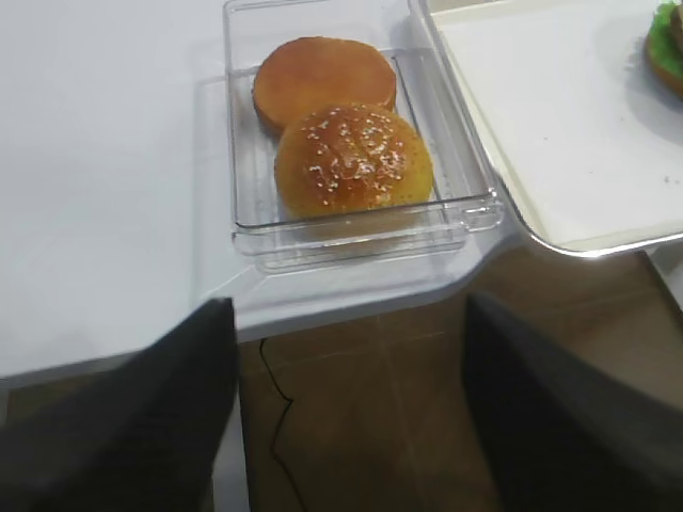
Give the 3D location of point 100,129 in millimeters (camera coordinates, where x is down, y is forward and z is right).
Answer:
(-70, 361, -166)

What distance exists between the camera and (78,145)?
354 millimetres

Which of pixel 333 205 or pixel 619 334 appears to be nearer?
pixel 333 205

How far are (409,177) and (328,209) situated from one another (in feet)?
0.16

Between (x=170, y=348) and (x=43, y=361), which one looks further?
(x=43, y=361)

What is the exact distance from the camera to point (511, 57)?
0.38m

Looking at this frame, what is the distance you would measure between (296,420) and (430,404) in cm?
27.0

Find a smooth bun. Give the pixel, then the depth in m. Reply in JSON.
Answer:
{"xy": [323, 81], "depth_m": 0.345}

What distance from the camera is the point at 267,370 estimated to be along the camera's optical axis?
110.1 cm

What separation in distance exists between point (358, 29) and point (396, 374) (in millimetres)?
815

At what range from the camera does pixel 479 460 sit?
3.234 feet

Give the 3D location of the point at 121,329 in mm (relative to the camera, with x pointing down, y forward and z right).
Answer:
(51, 280, -118)

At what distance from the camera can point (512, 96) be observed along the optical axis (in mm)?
360

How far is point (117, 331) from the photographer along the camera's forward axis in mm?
279

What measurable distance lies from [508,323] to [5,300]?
292 millimetres

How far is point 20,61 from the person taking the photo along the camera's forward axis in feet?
1.33

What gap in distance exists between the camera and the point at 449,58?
0.38 meters
